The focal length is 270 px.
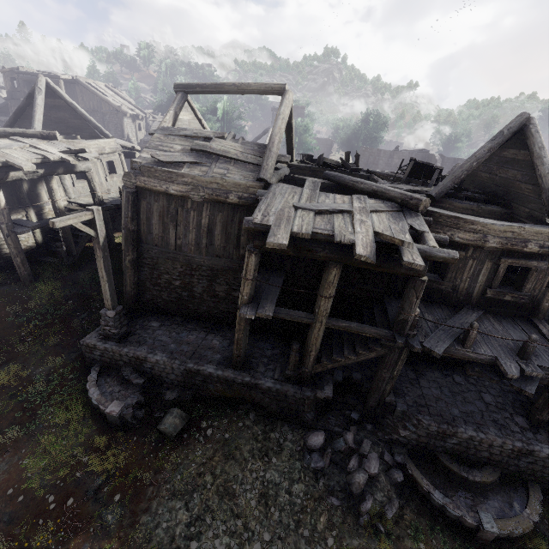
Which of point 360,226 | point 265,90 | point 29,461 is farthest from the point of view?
point 265,90

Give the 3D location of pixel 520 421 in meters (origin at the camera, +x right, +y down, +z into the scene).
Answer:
(7.66, 4.58, 8.55)

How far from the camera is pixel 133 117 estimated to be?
34.0 m

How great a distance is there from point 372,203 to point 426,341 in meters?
4.26

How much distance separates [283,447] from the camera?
28.4 feet

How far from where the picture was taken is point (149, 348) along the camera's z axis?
9930mm

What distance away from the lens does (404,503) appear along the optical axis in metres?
7.73

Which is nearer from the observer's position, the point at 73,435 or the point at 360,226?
the point at 360,226

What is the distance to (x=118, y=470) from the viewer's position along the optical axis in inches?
309

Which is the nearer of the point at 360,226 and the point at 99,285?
the point at 360,226

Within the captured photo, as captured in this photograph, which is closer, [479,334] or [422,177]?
[479,334]

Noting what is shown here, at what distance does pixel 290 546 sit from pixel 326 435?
2.88m

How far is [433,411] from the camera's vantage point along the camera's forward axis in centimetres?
864

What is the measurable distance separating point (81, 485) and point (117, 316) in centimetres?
485

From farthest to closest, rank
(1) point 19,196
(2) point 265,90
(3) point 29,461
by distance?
(1) point 19,196, (2) point 265,90, (3) point 29,461

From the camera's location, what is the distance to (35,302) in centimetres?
1188

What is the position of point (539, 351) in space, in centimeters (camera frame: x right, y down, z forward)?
(775, 224, 802)

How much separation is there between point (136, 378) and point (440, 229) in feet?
36.5

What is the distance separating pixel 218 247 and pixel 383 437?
8.38m

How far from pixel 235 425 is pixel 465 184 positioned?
1546 centimetres

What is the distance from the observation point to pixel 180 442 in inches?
336

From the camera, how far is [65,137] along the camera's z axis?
17500 millimetres

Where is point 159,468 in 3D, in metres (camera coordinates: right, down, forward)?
(-3.32, 5.63, 7.95)
